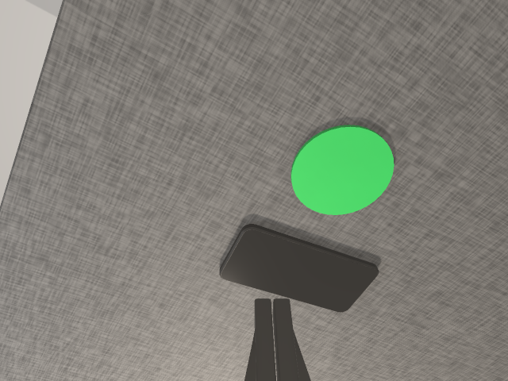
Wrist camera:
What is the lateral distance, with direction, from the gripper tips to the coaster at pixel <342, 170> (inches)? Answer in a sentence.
The lateral shift required before the jaws line up with the coaster at pixel <342, 170> is 2.9 inches right.
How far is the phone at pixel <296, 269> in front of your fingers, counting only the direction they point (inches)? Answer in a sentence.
The along-axis distance from the fingertips to the phone at pixel <296, 269> works out to 7.6 inches.
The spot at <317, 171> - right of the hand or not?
yes
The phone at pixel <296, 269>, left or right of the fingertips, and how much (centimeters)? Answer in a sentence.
The sideways correction needed to align the end effector with the phone at pixel <296, 269> is 4.0 centimeters right.
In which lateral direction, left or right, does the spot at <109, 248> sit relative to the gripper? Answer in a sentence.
Relative to the end effector, the spot at <109, 248> falls on the left.
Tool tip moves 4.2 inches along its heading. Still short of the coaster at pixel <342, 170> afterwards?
yes
